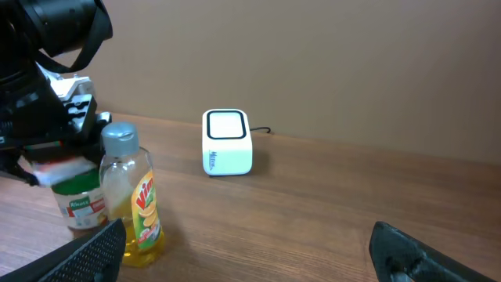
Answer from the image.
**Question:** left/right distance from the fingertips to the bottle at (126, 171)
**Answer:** Left: 0.118 metres

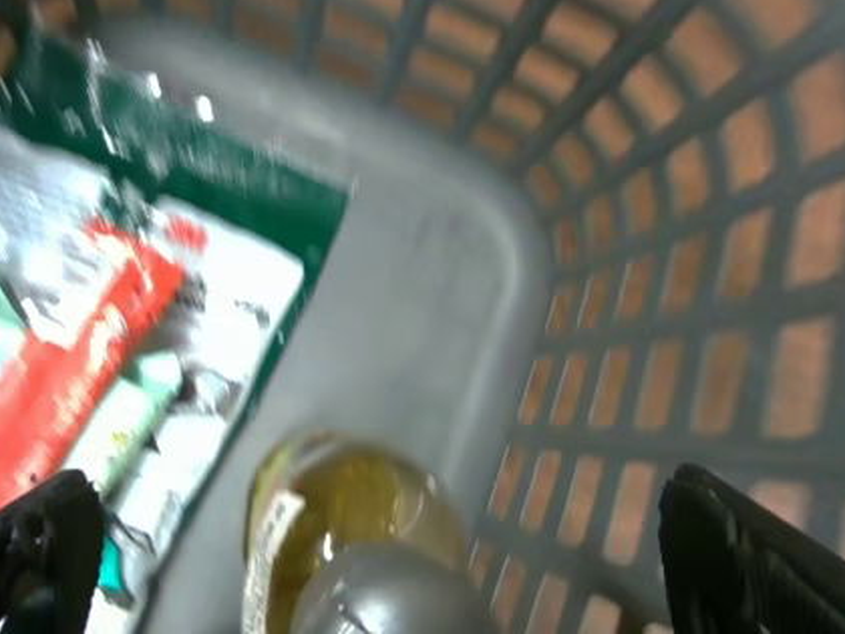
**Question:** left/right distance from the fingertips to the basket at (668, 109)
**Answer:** Right: 0.087 metres

